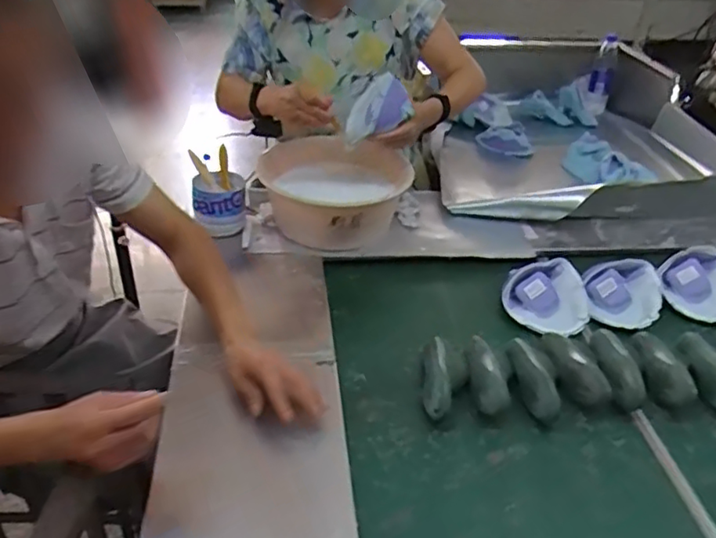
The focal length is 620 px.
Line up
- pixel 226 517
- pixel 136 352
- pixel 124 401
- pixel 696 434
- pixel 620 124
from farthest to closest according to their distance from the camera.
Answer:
1. pixel 620 124
2. pixel 136 352
3. pixel 696 434
4. pixel 226 517
5. pixel 124 401

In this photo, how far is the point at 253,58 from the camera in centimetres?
129.2

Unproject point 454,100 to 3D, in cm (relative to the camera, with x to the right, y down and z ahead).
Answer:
(20.7, -35.9, 132.7)

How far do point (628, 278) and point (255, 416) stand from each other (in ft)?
2.400

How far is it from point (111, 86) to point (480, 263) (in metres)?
0.871

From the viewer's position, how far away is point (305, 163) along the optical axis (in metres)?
1.282

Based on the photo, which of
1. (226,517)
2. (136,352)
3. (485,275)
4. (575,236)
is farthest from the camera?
(575,236)

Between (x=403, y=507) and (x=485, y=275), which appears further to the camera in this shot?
(x=485, y=275)

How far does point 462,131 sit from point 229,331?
0.970m

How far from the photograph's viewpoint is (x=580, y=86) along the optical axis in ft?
5.890

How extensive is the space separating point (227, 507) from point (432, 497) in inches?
10.20

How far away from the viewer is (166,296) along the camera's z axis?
2.378 meters

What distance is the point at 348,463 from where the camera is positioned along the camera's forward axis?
804 mm

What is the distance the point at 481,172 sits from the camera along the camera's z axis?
1535 mm

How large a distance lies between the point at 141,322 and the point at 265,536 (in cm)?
53.4

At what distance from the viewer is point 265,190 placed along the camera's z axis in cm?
131.5

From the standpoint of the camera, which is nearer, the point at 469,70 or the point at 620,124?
the point at 469,70

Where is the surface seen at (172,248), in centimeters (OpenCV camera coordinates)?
(-29.8, -3.3, 99.9)

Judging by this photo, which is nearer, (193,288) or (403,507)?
(403,507)

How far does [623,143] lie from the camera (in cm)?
175.1

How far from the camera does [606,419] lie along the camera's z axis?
91.7 cm

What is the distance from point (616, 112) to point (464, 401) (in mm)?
1400

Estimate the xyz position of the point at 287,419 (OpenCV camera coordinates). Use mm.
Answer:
(-95, 202, 834)
